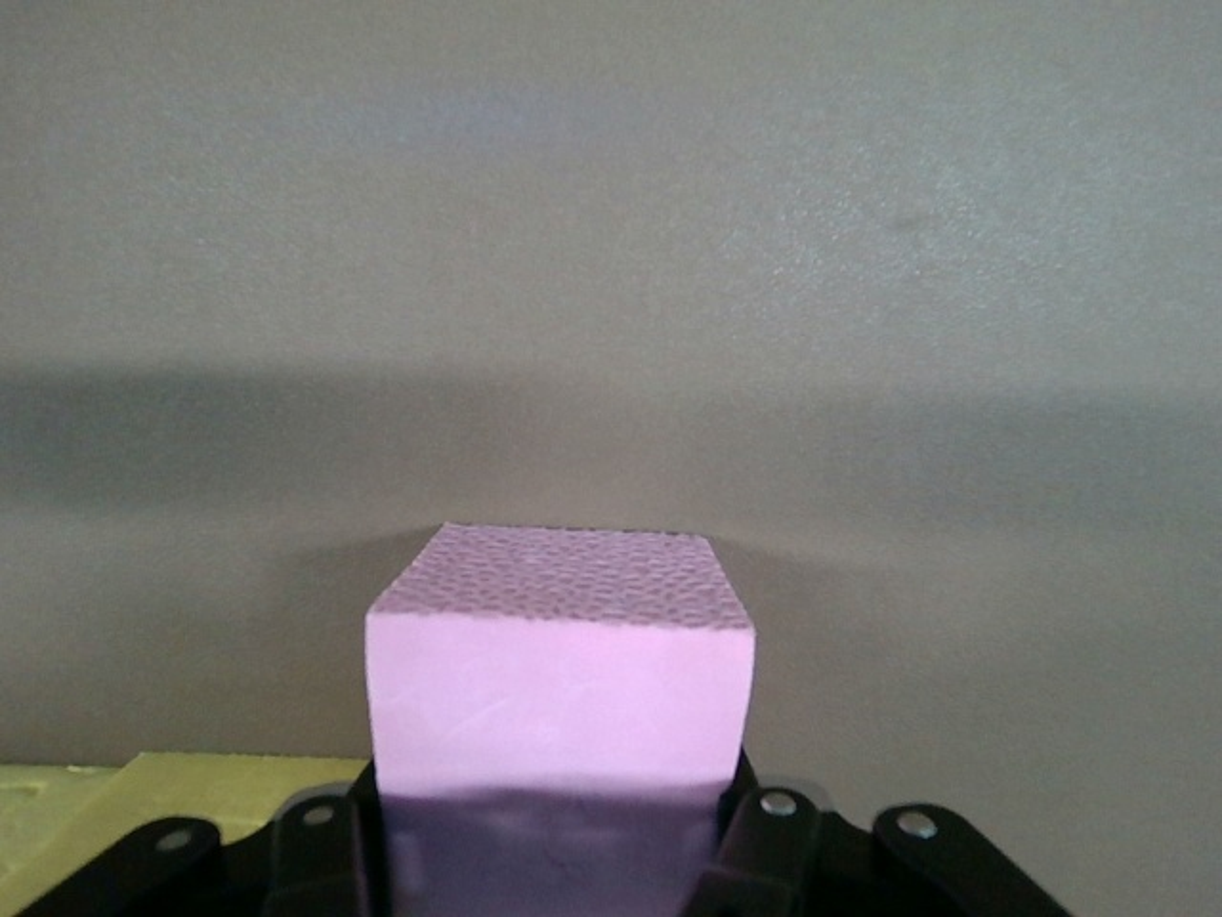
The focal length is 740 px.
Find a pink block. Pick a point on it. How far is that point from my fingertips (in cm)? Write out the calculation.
Where the fingertips would meet: pixel (566, 730), depth ≈ 16.4 cm
Pink block: pixel (562, 673), depth ≈ 11.0 cm
Ahead = object depth − fingertip depth = 11.0 − 16.4 = -5.4 cm
Right of the fingertips ≈ 0.3 cm
Down from the fingertips ≈ -2.8 cm
Total distance = √(ahead² + right² + down²) = √((-5.4)² + 0.3² + (-2.8)²) = 6.1 cm
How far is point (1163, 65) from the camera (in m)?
0.159
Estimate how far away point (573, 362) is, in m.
0.165
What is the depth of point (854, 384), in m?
0.169
